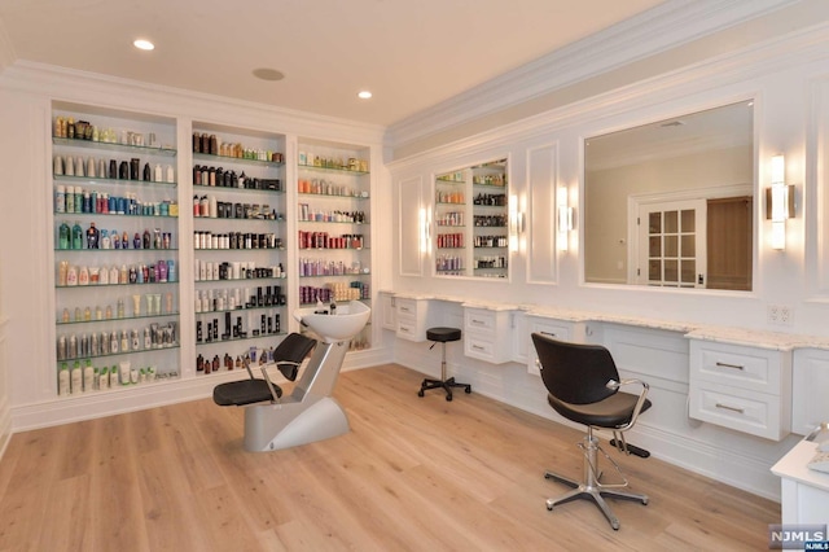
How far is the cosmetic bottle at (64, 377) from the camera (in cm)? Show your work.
Endpoints: (64, 362), (64, 395)
Real size ≈ 28.1 cm
Apparent size = 395 - 362 = 33 px
Focal length ≈ 450 px
Depth = focal length * real size / apparent size = 450 * 28.1 / 33 = 383.2 cm
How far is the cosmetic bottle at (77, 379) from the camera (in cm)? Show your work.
Endpoints: (76, 361), (76, 394)
Real size ≈ 28.8 cm
Apparent size = 394 - 361 = 33 px
Depth = focal length * real size / apparent size = 450 * 28.8 / 33 = 392.7 cm
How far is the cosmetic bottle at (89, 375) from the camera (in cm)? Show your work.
Endpoints: (89, 359), (89, 391)
Real size ≈ 28.7 cm
Apparent size = 391 - 359 = 32 px
Depth = focal length * real size / apparent size = 450 * 28.7 / 32 = 403.6 cm
